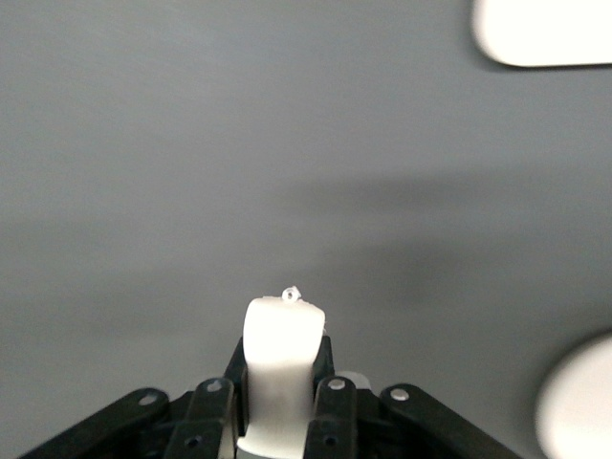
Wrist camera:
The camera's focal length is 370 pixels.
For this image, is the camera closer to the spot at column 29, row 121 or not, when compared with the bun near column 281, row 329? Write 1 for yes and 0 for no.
0

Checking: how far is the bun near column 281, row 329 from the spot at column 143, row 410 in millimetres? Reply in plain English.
I'd say 49 millimetres.

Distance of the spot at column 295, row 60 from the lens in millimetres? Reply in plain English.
Looks like 289 millimetres.

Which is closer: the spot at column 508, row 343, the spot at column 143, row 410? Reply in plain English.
The spot at column 143, row 410, it seems.

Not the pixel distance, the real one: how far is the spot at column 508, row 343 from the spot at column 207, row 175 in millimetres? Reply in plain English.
Roughly 342 millimetres in a straight line.

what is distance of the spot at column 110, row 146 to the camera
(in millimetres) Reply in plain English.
Maybe 303 millimetres.

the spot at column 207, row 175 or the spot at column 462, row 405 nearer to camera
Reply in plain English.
Looks like the spot at column 207, row 175.

